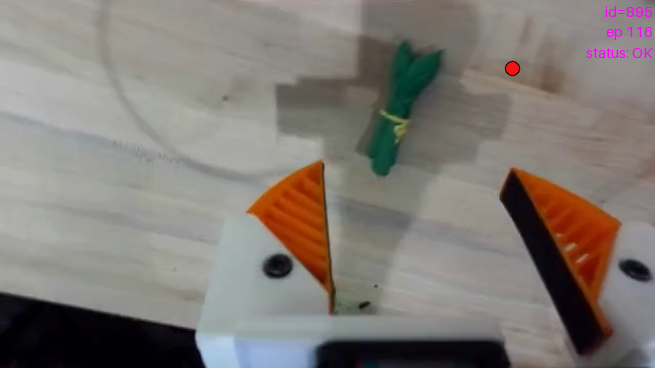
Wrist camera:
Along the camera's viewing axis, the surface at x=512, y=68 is 25.9 cm out.
